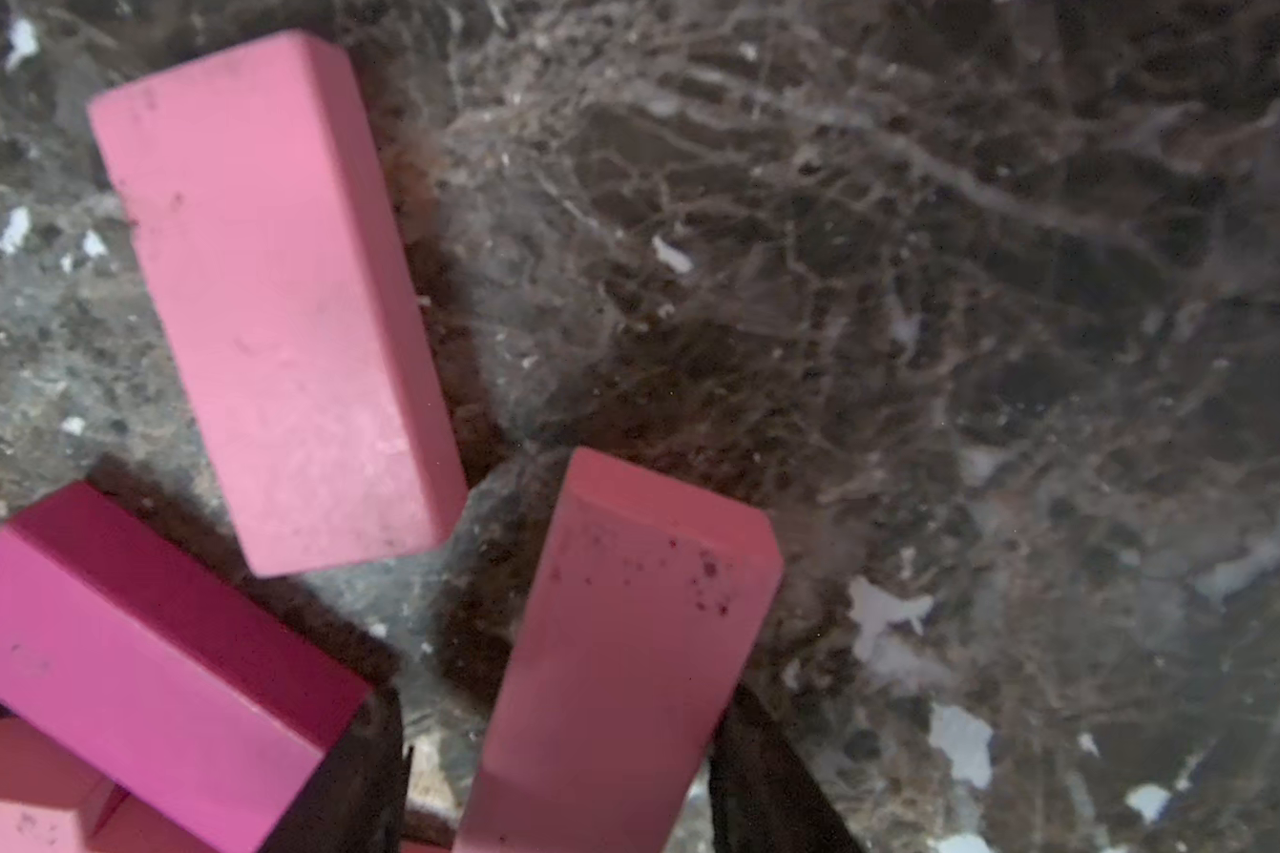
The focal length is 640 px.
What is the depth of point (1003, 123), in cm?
7.9
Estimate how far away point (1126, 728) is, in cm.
9.5
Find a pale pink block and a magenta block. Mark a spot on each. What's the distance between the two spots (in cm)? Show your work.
Pale pink block: at (660, 570), depth ≈ 8.1 cm
Magenta block: at (99, 634), depth ≈ 9.5 cm
Difference across the image ≈ 8.2 cm
Depth difference = 9.5 - 8.1 = 1.4 cm
Total distance = √(difference across the image² + depth difference²) = √(8.2² + 1.4²) = 8.3 cm
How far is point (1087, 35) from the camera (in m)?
0.075
